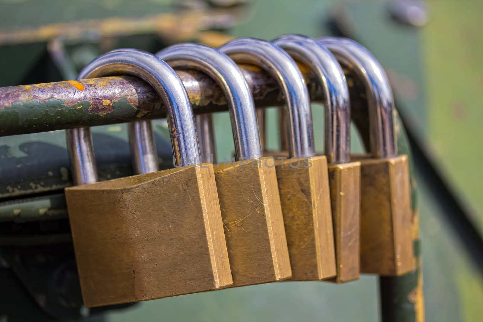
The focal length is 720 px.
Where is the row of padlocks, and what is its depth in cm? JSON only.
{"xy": [247, 189], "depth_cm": 24.5}
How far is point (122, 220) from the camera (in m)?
0.25
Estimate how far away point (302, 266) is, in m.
0.26
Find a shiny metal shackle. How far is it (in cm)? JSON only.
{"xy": [167, 95], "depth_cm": 24.6}
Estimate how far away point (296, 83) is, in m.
0.27
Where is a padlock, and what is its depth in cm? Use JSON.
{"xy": [146, 205], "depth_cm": 24.5}
